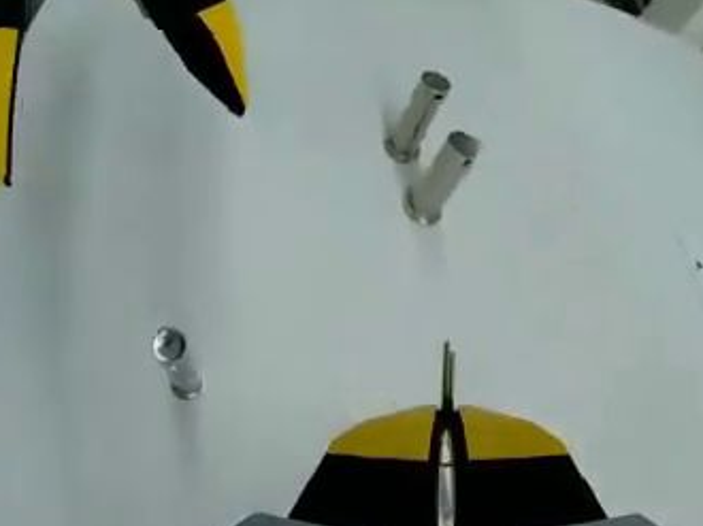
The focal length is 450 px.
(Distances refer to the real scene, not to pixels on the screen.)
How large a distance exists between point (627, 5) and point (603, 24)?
2.88m

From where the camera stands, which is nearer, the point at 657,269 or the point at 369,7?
the point at 657,269

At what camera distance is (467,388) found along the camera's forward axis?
0.772 feet

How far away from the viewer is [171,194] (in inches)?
9.68

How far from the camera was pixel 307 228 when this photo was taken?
10.17 inches

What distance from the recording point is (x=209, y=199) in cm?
25.2

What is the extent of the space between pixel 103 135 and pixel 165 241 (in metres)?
0.09

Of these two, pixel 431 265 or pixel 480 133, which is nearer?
pixel 431 265

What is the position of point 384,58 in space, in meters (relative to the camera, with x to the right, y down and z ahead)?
(0.024, -0.169, 0.348)

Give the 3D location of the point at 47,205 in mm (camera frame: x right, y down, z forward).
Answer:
(-181, -27, 222)

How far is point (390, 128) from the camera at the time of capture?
311 millimetres

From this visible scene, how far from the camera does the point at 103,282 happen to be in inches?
8.41

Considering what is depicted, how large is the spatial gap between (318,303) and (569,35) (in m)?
0.48

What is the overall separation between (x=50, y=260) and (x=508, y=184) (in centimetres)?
30.8

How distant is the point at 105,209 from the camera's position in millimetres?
231

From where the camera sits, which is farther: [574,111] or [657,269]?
[574,111]

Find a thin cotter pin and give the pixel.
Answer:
(446, 375)

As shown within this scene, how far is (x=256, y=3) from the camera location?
13.64 inches
